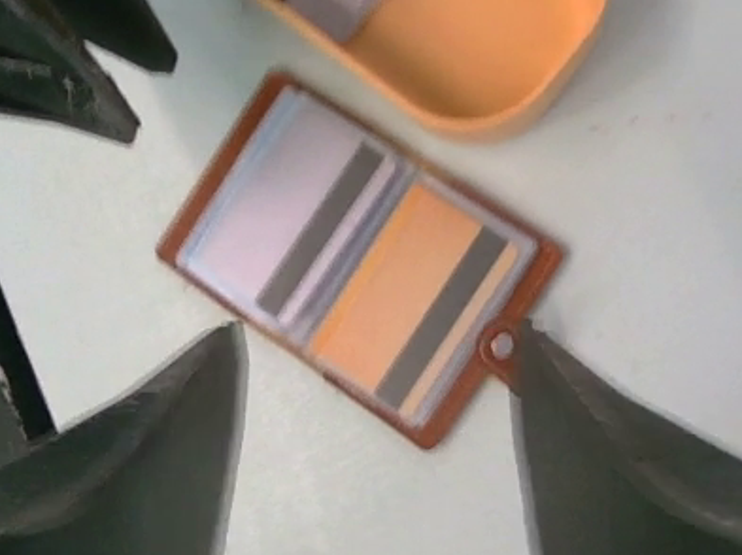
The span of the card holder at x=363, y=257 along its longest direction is 6.4 inches.
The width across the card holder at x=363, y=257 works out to 3.9 inches.
